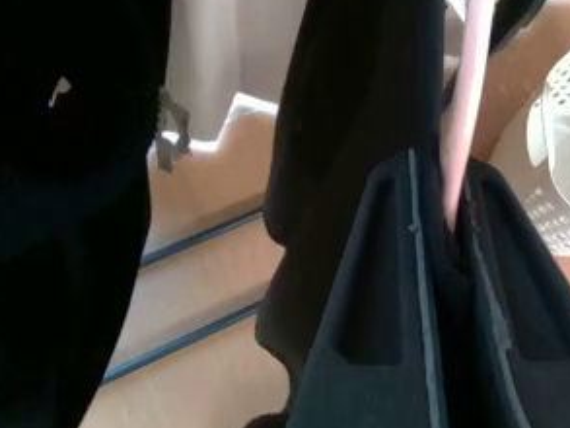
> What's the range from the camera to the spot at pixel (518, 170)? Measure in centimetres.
approx. 107.2 cm
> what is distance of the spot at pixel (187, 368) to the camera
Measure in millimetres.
approx. 1183 mm
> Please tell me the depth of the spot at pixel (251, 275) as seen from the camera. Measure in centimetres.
approx. 122.9 cm
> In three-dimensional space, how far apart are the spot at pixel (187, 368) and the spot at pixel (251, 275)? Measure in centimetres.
approx. 20.1 cm
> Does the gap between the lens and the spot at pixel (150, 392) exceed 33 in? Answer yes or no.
yes
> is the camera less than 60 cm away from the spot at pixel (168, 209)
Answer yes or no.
no
